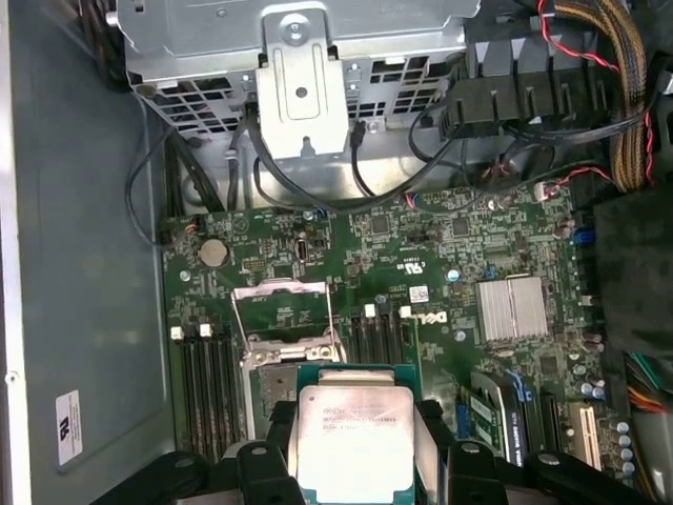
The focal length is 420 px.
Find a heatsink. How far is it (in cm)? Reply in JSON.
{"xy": [512, 315], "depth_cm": 29.2}
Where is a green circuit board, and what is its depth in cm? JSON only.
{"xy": [398, 262], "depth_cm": 30.5}
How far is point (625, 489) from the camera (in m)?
0.093
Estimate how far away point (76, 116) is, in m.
0.222
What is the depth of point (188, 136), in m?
0.319
